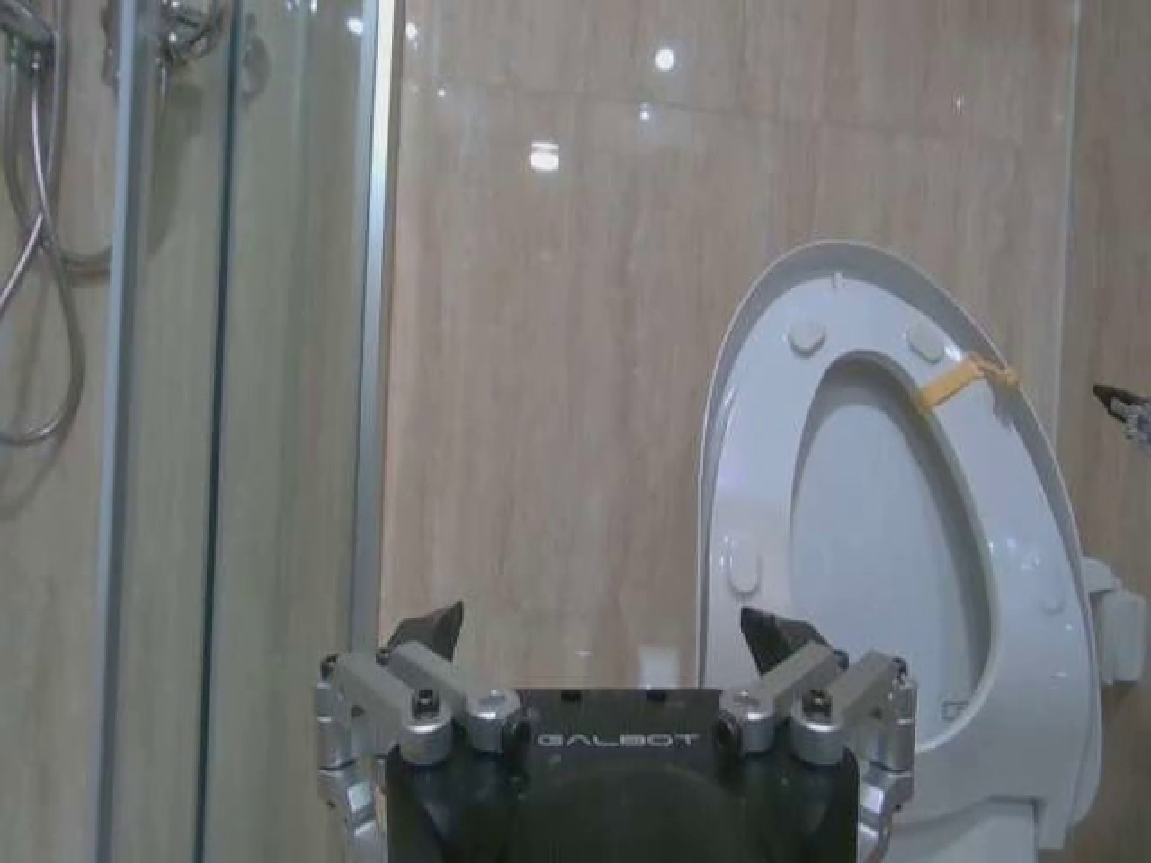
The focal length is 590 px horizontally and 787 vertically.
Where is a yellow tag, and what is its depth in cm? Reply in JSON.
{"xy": [973, 369], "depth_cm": 61.8}
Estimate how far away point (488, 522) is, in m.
0.839
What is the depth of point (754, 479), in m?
0.578
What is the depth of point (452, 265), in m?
0.857
